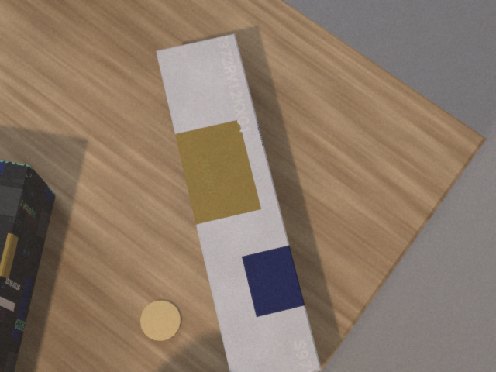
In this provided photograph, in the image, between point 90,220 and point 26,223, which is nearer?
point 26,223

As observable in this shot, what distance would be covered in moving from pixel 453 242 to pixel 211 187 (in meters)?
0.90

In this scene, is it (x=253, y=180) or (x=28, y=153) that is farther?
(x=28, y=153)

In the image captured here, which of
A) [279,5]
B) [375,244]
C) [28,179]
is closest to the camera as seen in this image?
[28,179]

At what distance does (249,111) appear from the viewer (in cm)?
44.9

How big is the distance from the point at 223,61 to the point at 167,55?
31 millimetres

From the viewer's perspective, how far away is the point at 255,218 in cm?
43.4

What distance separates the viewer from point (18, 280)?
429mm

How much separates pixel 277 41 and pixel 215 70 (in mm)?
62

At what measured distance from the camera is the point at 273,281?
1.396 feet

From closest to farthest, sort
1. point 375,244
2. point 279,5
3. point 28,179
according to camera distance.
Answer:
point 28,179, point 375,244, point 279,5

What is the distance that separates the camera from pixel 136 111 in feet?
1.60

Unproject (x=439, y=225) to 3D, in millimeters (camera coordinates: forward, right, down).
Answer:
(1281, 288, 59)

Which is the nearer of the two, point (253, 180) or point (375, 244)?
point (253, 180)

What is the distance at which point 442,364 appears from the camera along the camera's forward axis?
122.8 centimetres

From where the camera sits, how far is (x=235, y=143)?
444 mm

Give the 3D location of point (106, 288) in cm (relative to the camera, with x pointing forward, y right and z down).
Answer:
(46.2, -7.7, 5.6)

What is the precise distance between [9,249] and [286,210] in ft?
0.50

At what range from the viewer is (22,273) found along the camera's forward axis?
1.428ft

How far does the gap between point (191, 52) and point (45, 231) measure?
126mm

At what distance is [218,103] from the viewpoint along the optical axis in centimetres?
45.0

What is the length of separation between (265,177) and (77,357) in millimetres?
139

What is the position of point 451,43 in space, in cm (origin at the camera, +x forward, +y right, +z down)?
(135.7, 32.5, -22.7)
